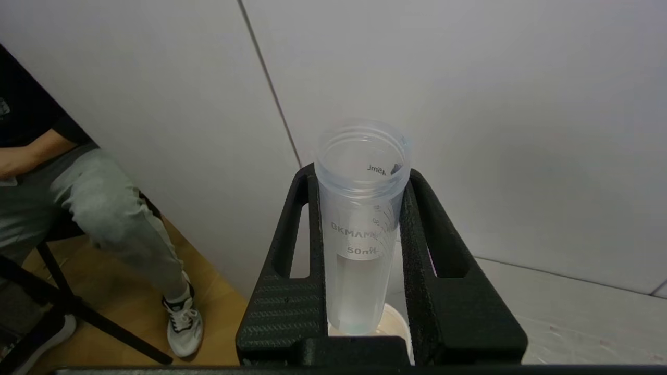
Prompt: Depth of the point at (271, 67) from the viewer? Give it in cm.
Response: 33.3 cm

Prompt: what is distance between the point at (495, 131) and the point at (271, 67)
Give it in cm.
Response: 21.7 cm

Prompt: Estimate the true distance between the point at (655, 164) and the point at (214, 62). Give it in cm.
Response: 40.5 cm

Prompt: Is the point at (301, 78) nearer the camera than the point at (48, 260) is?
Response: yes

